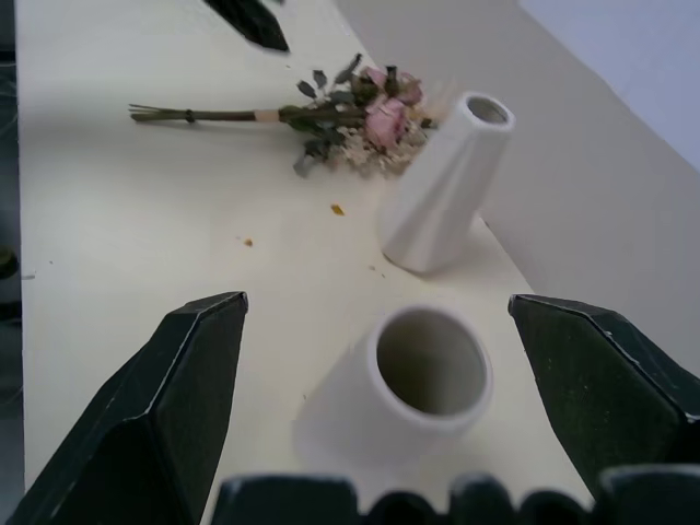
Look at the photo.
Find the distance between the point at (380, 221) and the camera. Approx. 38.4 centimetres.
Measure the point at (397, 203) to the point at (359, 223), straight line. Approx. 5.7 centimetres.
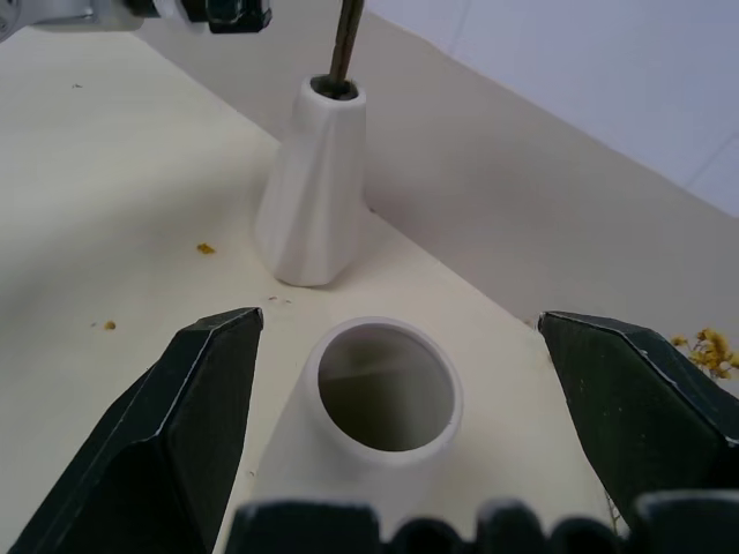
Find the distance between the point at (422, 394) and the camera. Approx. 17.8 centimetres.
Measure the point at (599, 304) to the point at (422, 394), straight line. Approx. 32.2 centimetres.
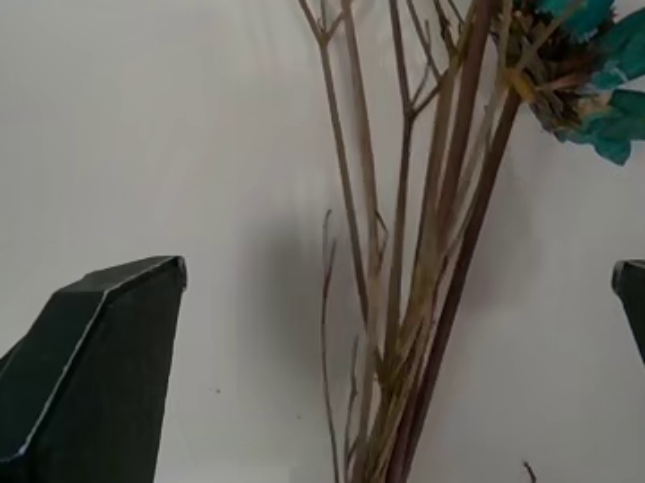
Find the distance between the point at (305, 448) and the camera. Approx. 13.0 centimetres.
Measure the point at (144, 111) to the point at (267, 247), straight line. Approx. 3.8 centimetres.
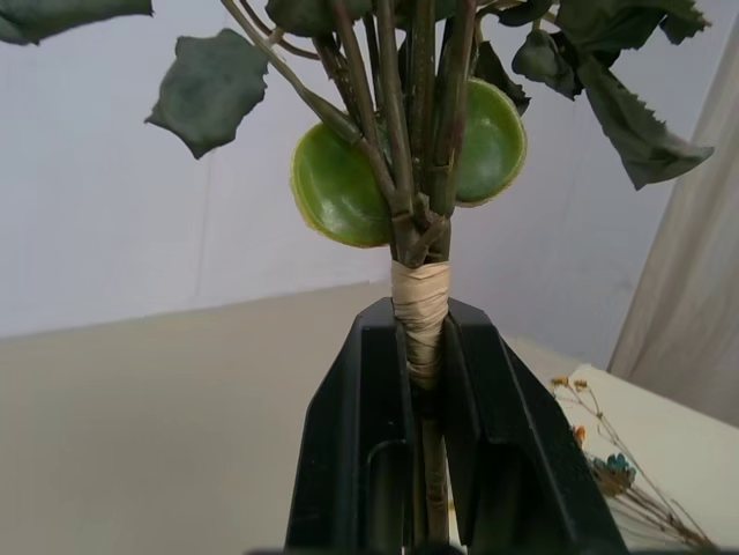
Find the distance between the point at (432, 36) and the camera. Approx. 7.7 centimetres.
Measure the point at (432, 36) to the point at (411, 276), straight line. Approx. 4.1 centimetres.
